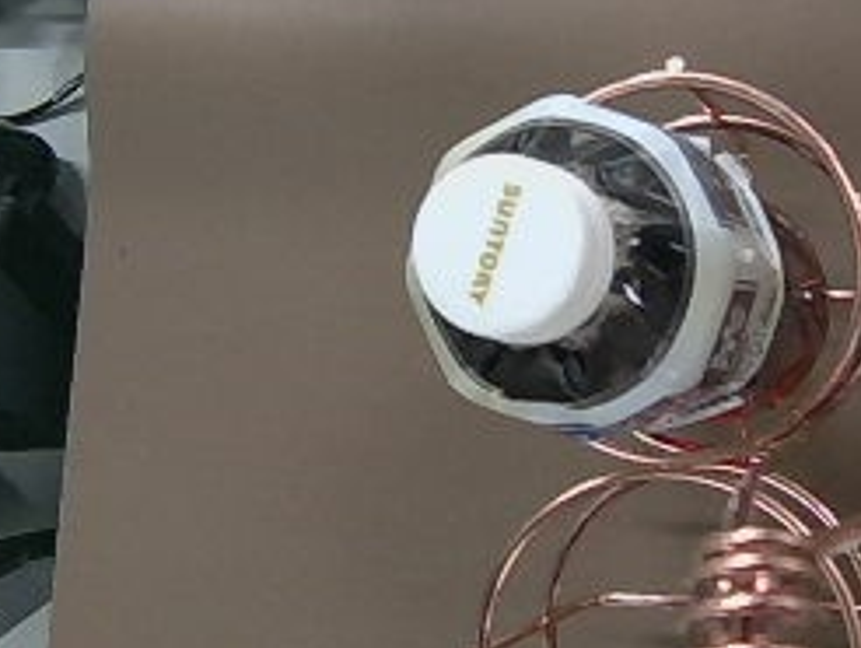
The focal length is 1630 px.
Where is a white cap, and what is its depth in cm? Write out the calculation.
Pixel: (512, 253)
Endpoints: (411, 248), (614, 248)
Size in the image = 614 - 411 = 203 px
Physical size ≈ 3.8 cm
Distance from the camera = focal length · physical size / size in the image = 1630 · 3.8 / 203 = 30.5 cm
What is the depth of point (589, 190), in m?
0.300
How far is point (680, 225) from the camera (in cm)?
31.2
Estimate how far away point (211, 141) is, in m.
0.518
